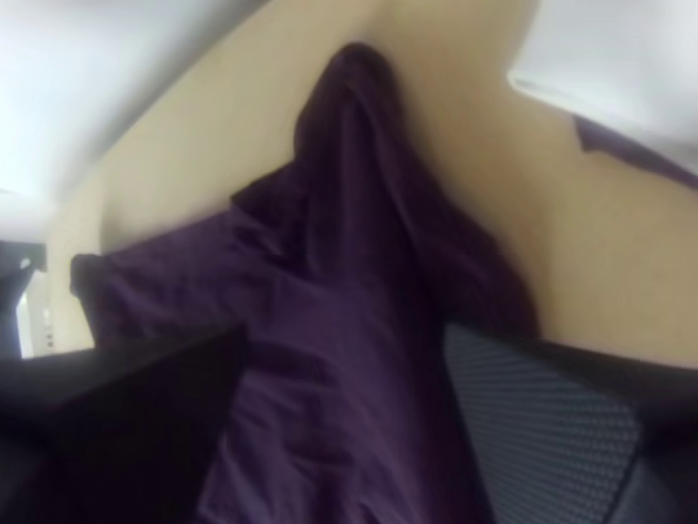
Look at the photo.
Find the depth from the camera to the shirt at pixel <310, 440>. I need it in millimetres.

277 millimetres

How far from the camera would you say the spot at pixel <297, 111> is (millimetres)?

292 millimetres

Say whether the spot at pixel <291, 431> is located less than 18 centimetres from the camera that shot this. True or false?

false

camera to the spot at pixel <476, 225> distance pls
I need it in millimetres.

215 millimetres

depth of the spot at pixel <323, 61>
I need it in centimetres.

27.9 centimetres

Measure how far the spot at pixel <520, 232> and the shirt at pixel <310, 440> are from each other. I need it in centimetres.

18.6 centimetres

